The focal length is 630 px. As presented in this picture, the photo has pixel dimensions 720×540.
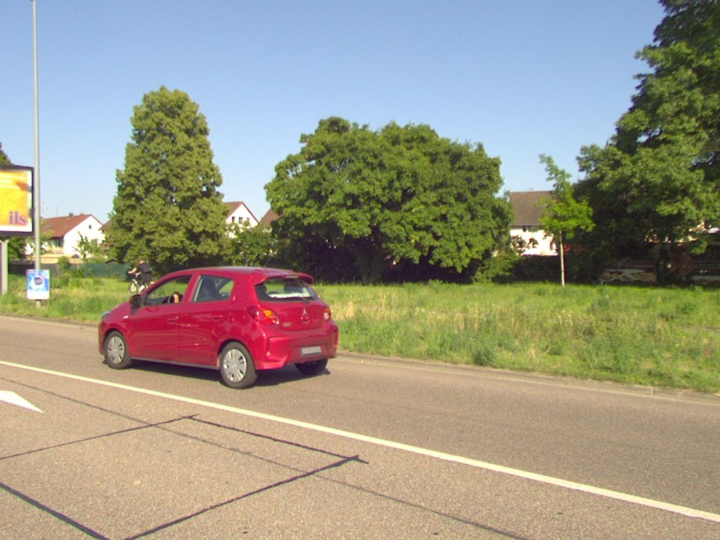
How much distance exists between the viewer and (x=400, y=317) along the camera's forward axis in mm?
7643

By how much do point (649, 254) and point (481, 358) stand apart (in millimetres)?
39523

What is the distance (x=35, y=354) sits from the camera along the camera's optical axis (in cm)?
1051

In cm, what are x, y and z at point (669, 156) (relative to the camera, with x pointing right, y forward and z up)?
(1528, 3280, 551)

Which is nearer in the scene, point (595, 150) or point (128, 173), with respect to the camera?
point (595, 150)

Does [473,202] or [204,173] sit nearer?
[473,202]

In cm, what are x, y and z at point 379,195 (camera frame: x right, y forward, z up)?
(104, 3454, 394)

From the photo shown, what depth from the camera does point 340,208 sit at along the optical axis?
35.7 m

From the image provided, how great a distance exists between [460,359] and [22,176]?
2219cm

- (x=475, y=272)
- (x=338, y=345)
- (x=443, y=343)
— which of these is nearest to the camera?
(x=338, y=345)

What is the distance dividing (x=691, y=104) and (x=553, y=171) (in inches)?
290

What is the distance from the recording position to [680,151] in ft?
107

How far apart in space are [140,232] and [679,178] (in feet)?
113

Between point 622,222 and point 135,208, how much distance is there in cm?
3345

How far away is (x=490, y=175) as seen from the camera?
38.0 metres

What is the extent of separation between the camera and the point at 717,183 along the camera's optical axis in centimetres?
3153

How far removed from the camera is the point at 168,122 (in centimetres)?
4615

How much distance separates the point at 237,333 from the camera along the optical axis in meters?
7.47

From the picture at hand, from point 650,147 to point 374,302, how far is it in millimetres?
35451

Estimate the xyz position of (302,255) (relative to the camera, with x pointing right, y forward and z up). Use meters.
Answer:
(-4.61, 50.25, 1.17)

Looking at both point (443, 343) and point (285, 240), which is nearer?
point (443, 343)

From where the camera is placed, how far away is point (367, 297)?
311 inches

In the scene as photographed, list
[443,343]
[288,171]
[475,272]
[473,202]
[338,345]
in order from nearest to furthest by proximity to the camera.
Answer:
[338,345], [443,343], [473,202], [288,171], [475,272]
